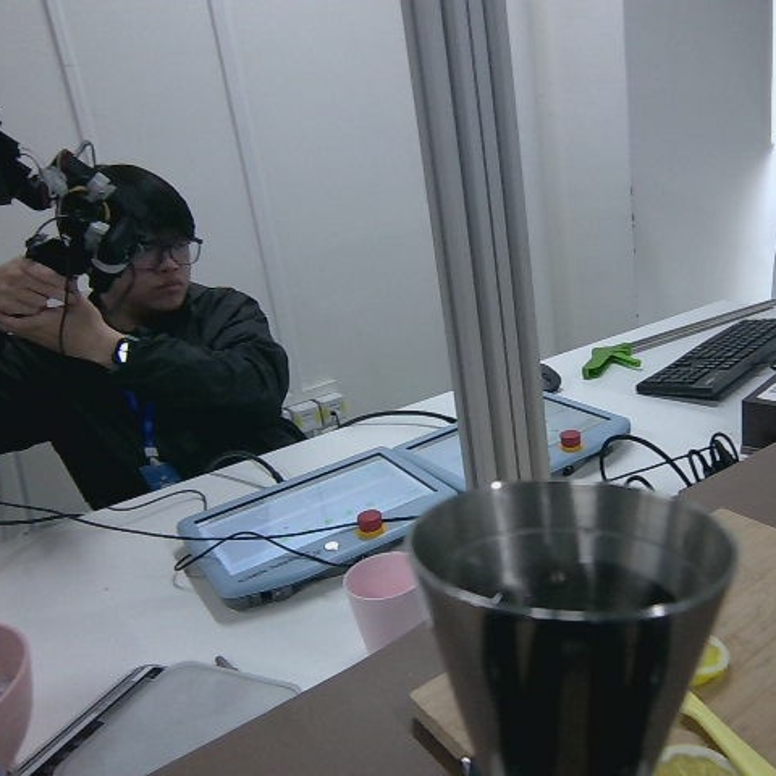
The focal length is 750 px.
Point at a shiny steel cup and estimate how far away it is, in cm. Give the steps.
Location: (555, 634)
Edge pixels: (434, 628), (710, 628)
Apparent size = 710 - 434 = 276 px
True size ≈ 6.0 cm
Distance from the camera = focal length · true size / apparent size = 750 · 6.0 / 276 = 16.3 cm
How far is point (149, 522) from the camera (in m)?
1.01
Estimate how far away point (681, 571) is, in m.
0.19
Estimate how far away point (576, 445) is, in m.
1.02
